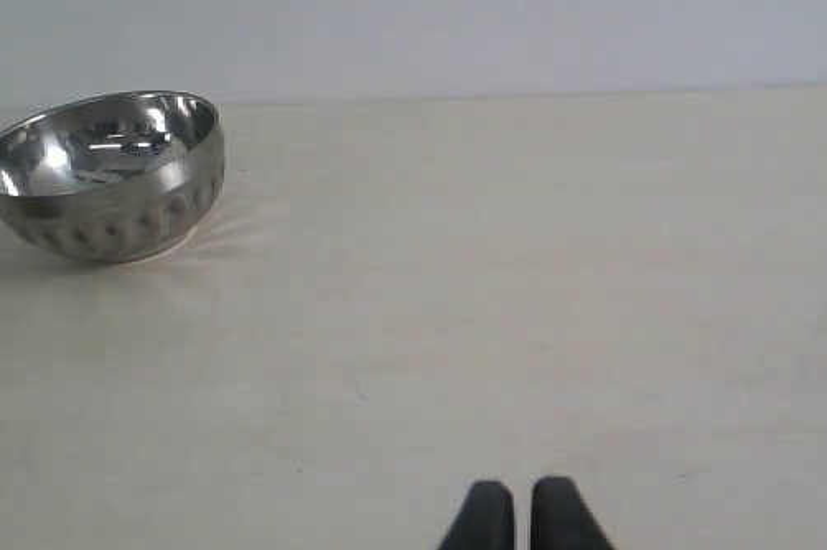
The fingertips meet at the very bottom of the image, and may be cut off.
In the approach direction, what's the distance between the fingertips and the smooth steel bowl located at (129, 193), in cm? Round it. Just the number.
33
Can you confirm the smooth steel bowl located at (129, 193) lies to the right of the end effector? Yes or no?
No.
